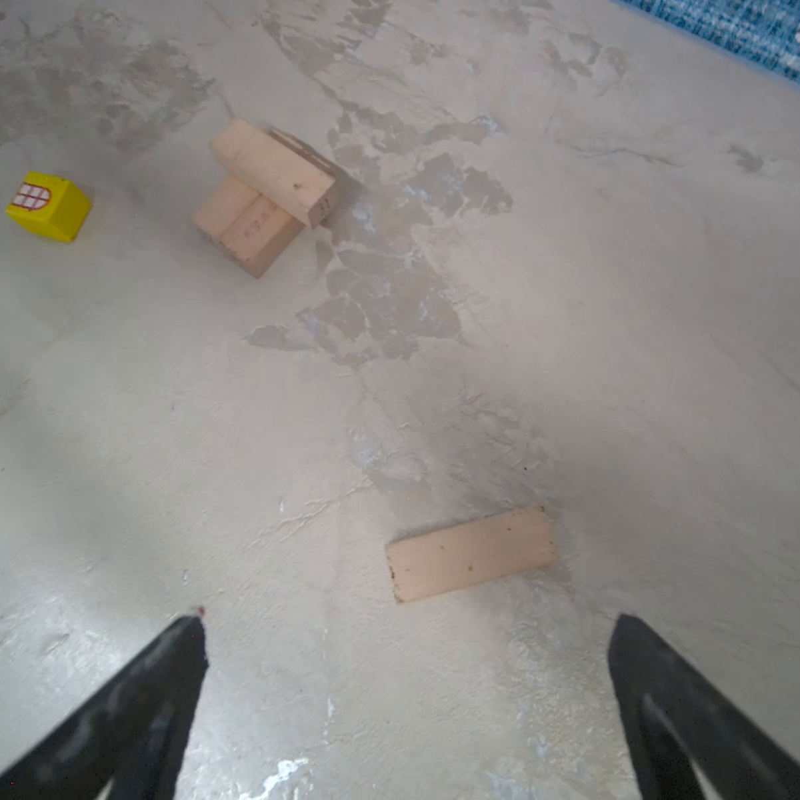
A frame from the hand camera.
- From the camera's view, which side of the flat brick located at (472, 554) faces away from the wood block tower located at (267, 194), right or left, so a sideways reach there won't hit the wood block tower located at (267, 194)?
- Right.
- From the camera's view, which way would the wood block tower located at (267, 194) have to be slid to move it toward the gripper, left or right?
- Right.
